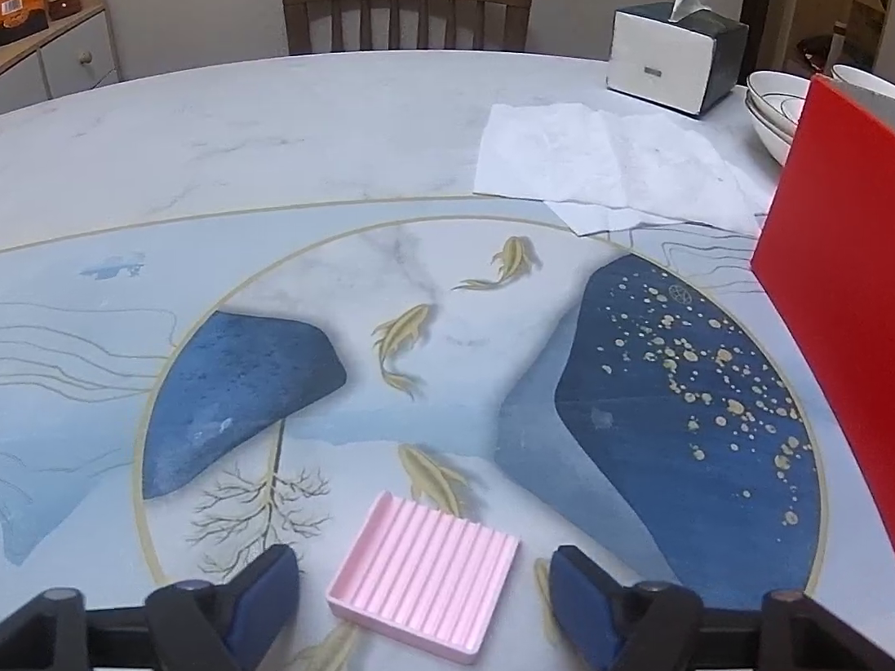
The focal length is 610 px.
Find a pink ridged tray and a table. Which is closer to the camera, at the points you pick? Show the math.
Pink ridged tray: pixel (422, 584), depth ≈ 15.9 cm
Table: pixel (277, 129), depth ≈ 36.9 cm
Comparison: 15.9 < 36.9
Closer to the camera: pink ridged tray
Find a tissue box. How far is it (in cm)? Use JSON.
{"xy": [678, 56], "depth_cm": 38.4}
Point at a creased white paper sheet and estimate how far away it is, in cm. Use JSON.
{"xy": [604, 161], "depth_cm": 33.1}
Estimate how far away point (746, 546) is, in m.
0.171
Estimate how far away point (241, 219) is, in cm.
29.1
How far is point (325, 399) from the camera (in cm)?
21.0
